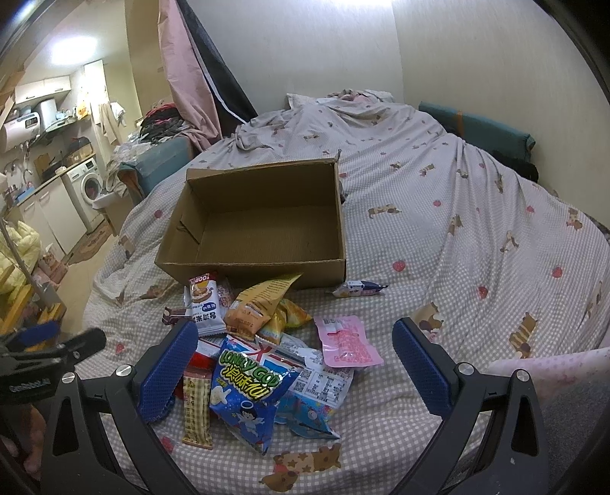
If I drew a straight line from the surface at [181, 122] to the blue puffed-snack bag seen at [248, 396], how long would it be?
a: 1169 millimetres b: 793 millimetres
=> a
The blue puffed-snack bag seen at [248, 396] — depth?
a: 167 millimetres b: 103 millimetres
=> a
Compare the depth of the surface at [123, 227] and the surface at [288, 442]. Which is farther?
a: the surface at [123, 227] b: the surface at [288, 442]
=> a
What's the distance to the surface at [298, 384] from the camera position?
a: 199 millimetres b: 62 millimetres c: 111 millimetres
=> a
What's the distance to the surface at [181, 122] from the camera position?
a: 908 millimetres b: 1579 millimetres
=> a
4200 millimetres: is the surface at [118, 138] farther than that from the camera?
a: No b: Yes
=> a
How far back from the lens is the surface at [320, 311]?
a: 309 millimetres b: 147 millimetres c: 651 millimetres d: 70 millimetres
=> a
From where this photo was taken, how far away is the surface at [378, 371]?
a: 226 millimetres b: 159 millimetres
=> a
